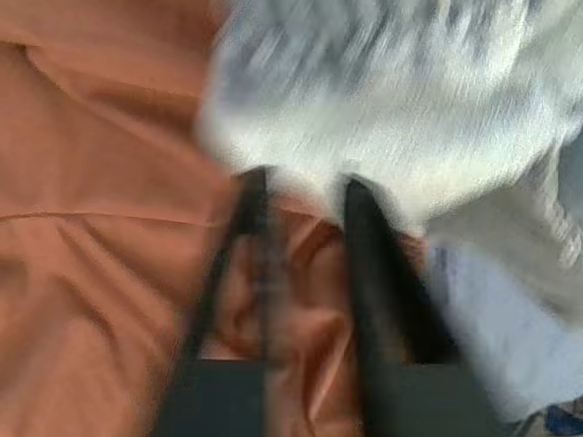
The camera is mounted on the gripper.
**Question:** distance camera the surface at <22, 382>
Reply in plain English.
**Answer:** Estimated at 300 millimetres.

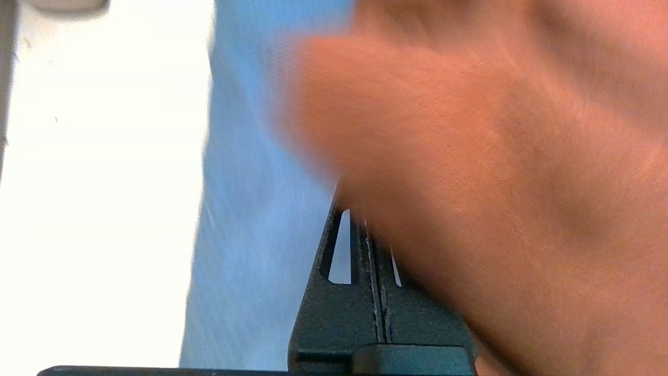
**Question:** distance camera the surface at <258, 320>
Reply in plain English.
**Answer:** Estimated at 162 millimetres.

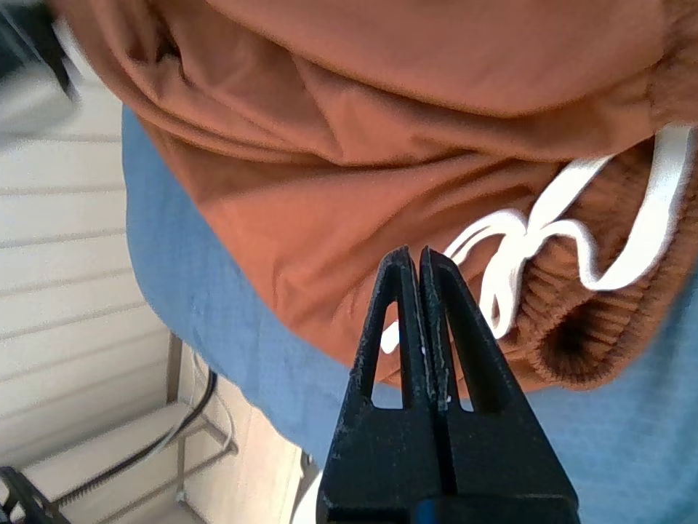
**Question:** distance camera the surface at <449, 65>
Reply in plain English.
**Answer:** Estimated at 193 millimetres.

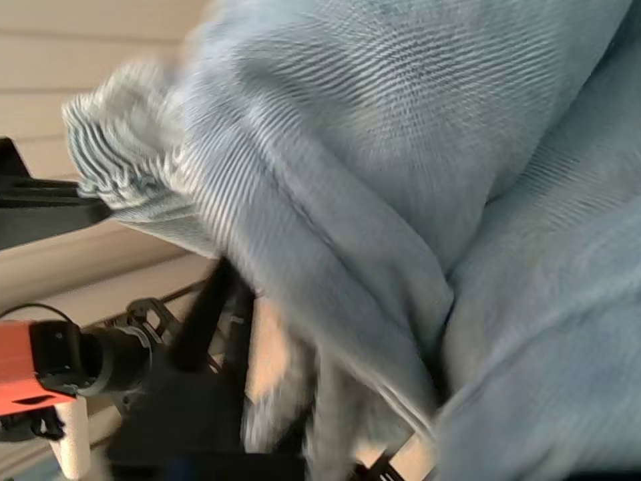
**Question:** distance camera the surface at <27, 349>
Reply in plain English.
**Answer:** Estimated at 457 millimetres.

